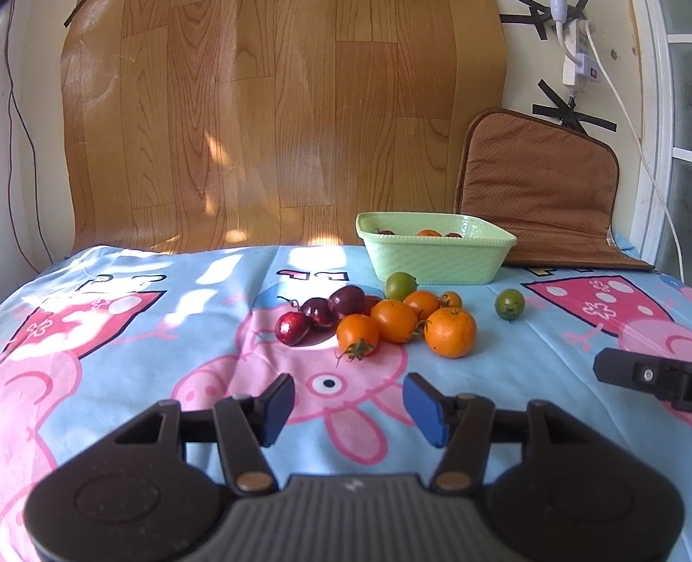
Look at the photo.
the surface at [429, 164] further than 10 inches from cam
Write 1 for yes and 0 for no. 1
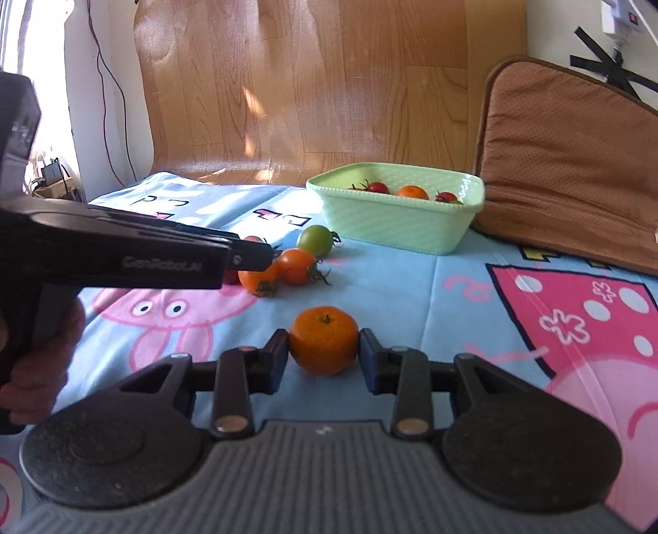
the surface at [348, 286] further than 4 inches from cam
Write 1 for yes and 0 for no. 1
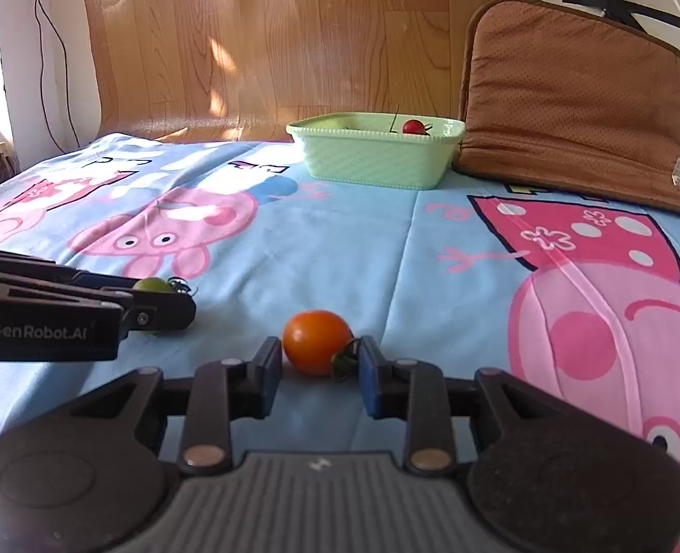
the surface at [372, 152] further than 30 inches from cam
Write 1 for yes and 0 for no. 0
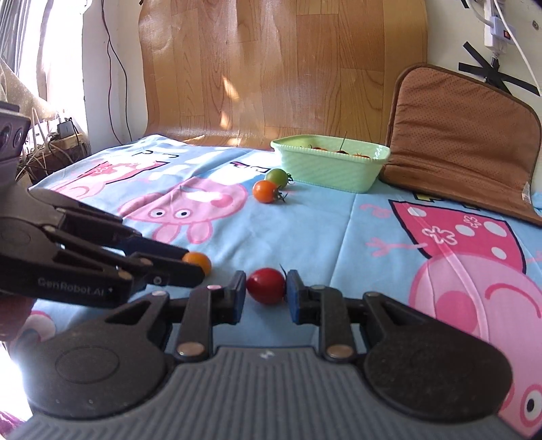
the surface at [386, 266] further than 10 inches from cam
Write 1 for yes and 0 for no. 0
